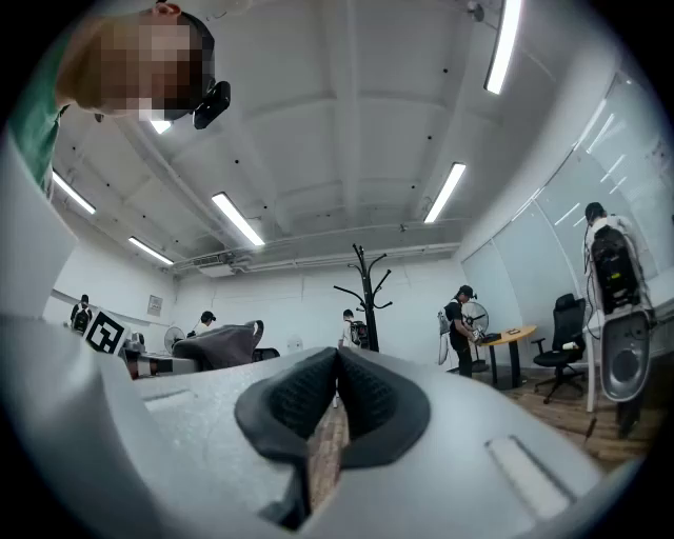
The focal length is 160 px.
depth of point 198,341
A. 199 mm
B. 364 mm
A

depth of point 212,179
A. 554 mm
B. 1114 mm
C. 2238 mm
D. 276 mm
C

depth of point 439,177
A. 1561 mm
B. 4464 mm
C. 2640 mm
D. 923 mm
C

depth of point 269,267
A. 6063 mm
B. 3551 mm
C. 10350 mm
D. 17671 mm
B

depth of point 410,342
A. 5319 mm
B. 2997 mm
B

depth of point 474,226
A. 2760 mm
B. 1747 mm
A

